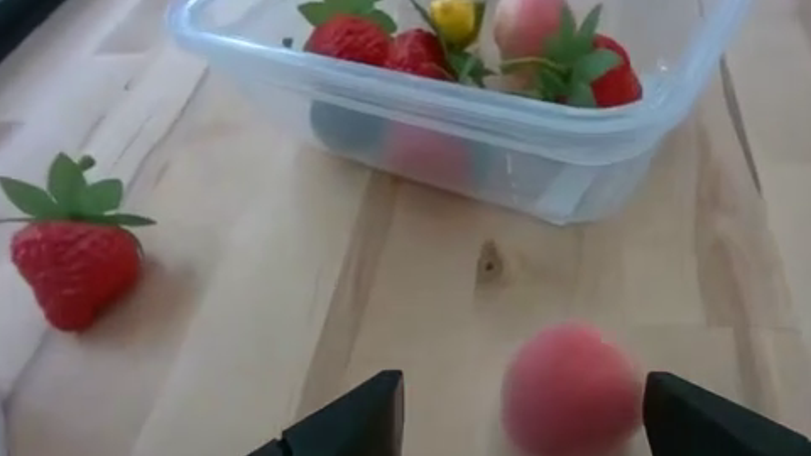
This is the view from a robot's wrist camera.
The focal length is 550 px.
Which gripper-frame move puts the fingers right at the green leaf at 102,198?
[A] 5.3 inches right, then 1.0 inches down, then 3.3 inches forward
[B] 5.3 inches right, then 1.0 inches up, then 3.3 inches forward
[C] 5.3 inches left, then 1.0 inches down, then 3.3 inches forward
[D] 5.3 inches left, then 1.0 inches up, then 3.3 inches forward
D

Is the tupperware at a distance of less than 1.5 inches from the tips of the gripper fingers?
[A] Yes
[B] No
B

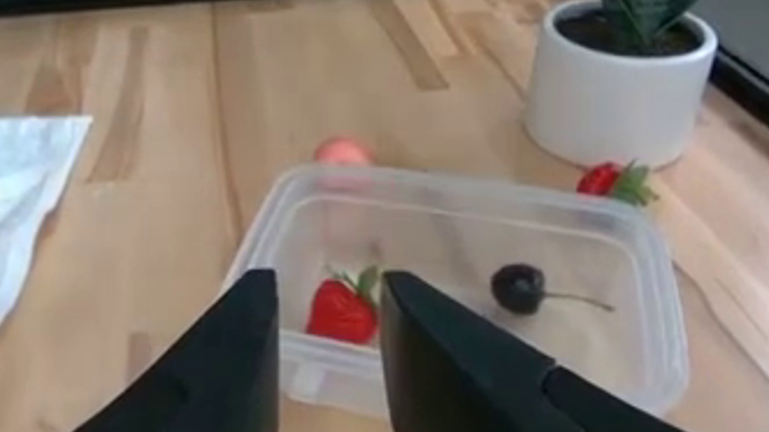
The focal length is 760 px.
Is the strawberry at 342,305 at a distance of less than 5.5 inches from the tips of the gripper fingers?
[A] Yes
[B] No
B

